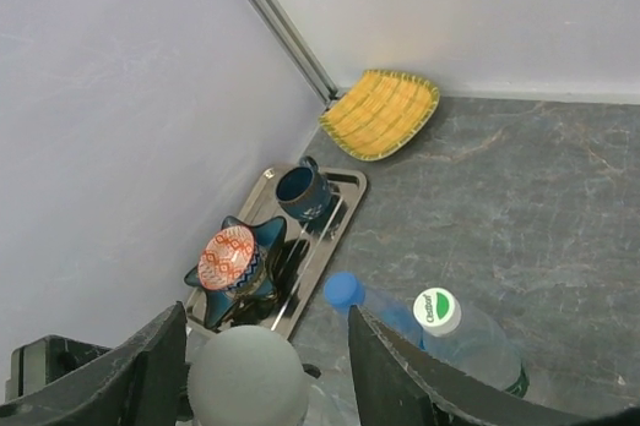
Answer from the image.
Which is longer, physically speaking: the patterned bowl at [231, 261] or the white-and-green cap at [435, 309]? the patterned bowl
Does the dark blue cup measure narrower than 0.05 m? nope
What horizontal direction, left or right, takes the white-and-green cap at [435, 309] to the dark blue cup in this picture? left
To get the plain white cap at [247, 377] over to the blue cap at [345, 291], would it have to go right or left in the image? right
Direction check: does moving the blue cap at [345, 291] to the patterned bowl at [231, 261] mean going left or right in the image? left
